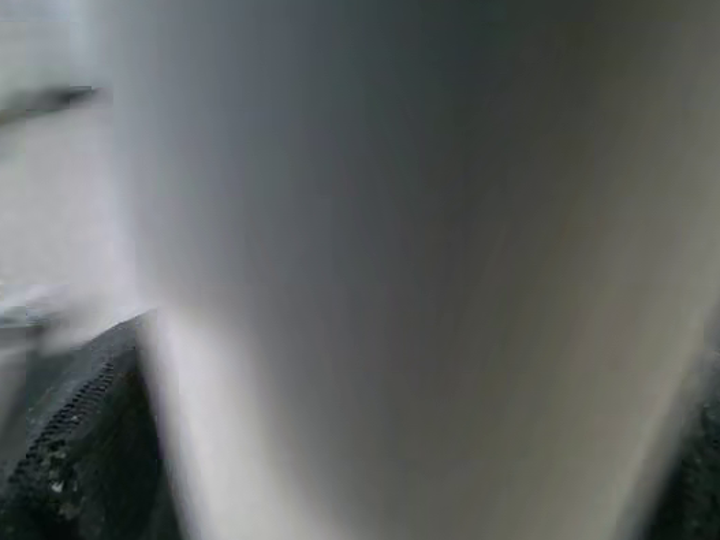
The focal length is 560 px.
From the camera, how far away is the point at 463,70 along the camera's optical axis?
0.132 ft

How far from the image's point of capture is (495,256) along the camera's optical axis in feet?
0.151

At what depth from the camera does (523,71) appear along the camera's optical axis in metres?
0.040

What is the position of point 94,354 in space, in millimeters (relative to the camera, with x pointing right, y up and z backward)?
(-34, -11, -70)

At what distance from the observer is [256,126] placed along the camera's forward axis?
45 millimetres

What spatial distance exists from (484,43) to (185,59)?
26 mm

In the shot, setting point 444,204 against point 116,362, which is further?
point 116,362

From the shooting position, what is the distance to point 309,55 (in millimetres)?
41

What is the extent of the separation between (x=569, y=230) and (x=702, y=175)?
1.2 centimetres

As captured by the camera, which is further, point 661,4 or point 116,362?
point 116,362

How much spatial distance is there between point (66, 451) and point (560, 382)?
5.1cm

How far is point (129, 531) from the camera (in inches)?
2.47

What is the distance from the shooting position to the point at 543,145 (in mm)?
42

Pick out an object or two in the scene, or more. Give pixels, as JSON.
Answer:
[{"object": "leg", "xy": [414, 237]}]

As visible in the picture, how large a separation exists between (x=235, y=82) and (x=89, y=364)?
4.2 cm

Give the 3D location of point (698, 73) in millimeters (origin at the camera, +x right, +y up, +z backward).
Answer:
(25, 15, -42)

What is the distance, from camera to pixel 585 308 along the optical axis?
48 mm
